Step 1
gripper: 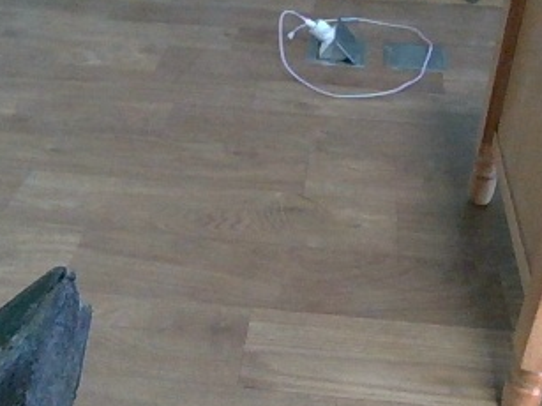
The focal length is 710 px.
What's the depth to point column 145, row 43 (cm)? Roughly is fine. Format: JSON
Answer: {"value_cm": 145}
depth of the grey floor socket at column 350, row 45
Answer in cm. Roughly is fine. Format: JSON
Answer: {"value_cm": 146}
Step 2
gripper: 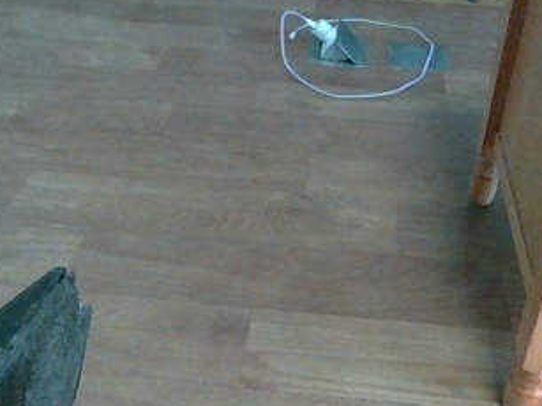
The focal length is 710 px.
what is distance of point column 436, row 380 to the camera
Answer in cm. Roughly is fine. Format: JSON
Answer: {"value_cm": 77}
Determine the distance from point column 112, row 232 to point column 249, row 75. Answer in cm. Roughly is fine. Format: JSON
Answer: {"value_cm": 50}
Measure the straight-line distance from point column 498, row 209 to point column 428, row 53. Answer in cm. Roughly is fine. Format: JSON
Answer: {"value_cm": 53}
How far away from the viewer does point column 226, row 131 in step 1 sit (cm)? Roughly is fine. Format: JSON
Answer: {"value_cm": 117}
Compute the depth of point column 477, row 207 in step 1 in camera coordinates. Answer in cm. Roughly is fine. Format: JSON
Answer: {"value_cm": 102}
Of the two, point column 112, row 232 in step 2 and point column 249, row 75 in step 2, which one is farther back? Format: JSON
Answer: {"value": "point column 249, row 75 in step 2"}
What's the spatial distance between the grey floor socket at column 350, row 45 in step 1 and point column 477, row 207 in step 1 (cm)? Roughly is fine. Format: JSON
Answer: {"value_cm": 58}
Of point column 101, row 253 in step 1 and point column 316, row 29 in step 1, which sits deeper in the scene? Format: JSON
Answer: {"value": "point column 316, row 29 in step 1"}
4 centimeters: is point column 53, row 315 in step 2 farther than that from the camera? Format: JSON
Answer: {"value": true}
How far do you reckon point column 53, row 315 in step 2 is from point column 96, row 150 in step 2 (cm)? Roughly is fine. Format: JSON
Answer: {"value_cm": 107}
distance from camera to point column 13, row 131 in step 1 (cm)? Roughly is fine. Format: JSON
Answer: {"value_cm": 116}
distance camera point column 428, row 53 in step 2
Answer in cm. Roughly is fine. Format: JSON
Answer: {"value_cm": 144}
